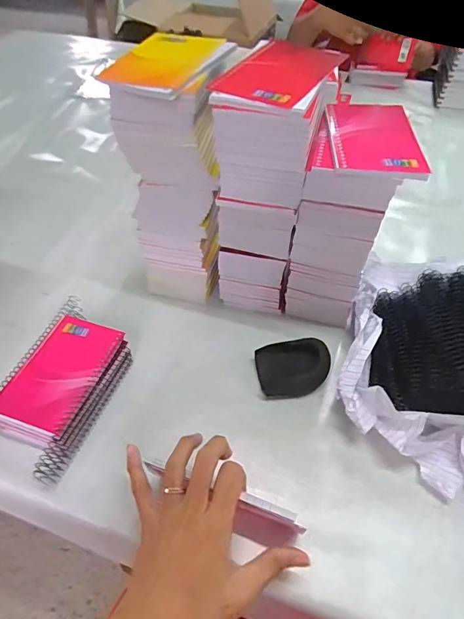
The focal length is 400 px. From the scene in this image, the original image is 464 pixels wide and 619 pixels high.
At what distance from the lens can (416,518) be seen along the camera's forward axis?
379 millimetres

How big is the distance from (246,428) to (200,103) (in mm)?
321

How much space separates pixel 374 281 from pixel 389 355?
5.22 inches

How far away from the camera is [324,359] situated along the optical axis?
0.467m

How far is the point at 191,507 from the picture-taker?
12.01 inches

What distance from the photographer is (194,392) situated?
465mm

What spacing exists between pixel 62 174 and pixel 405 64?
81.4cm

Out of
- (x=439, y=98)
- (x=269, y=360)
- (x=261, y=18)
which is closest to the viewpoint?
(x=269, y=360)

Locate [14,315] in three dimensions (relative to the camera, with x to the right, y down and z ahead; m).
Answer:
(-0.278, 0.007, 0.517)

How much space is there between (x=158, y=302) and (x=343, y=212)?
27.3 centimetres

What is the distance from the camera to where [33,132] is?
860mm

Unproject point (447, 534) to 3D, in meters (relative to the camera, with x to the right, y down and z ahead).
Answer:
(0.197, 0.206, 0.370)

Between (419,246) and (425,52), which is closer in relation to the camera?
(419,246)

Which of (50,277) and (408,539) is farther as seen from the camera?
(50,277)

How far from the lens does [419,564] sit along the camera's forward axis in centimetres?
35.3

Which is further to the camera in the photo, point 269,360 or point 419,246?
point 419,246

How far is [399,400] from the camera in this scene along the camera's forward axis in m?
0.408

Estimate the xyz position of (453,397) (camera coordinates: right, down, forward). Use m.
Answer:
(0.210, 0.083, 0.383)

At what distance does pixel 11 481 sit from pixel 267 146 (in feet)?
1.325

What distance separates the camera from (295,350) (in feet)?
1.541

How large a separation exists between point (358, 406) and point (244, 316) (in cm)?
19.5

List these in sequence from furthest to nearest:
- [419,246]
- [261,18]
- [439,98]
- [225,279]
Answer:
1. [261,18]
2. [439,98]
3. [419,246]
4. [225,279]

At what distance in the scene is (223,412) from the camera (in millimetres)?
448
